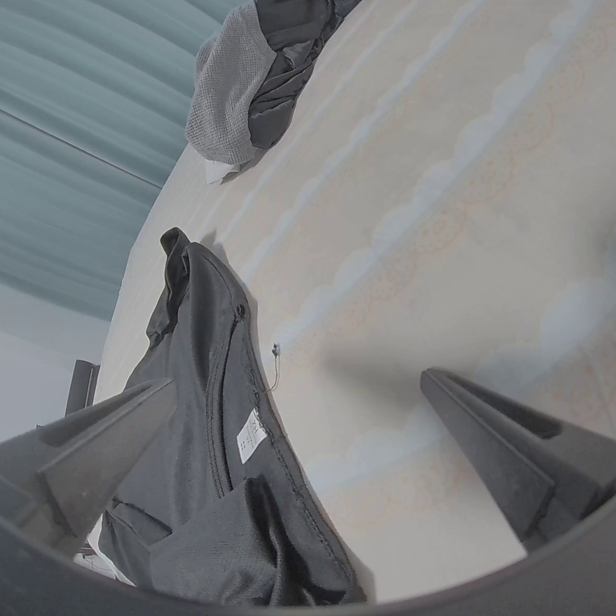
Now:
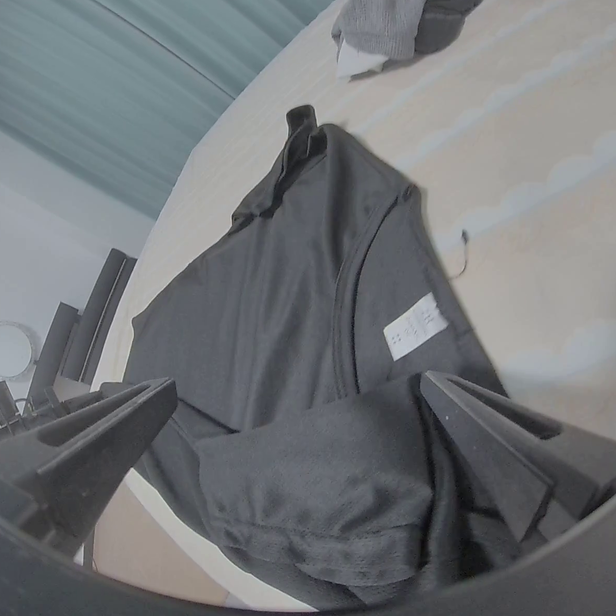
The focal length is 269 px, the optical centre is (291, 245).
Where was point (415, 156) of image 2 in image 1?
[251, 267]
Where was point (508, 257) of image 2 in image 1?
[305, 368]
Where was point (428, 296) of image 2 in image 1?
[254, 409]
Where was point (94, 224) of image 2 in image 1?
[54, 339]
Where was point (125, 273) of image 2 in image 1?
[93, 383]
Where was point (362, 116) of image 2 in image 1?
[224, 225]
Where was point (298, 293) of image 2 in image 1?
[186, 408]
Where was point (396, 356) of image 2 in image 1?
[243, 460]
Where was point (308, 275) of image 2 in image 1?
[189, 392]
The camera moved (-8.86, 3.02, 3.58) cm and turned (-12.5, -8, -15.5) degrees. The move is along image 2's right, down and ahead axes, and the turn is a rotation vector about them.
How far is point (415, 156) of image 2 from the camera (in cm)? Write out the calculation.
In image 1: (251, 267)
Lens distortion: too large to triangulate
Estimated depth ≈ 17.8 cm
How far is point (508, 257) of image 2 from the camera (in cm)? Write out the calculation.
In image 1: (305, 368)
Lens distortion: too large to triangulate
Estimated depth ≈ 10.5 cm
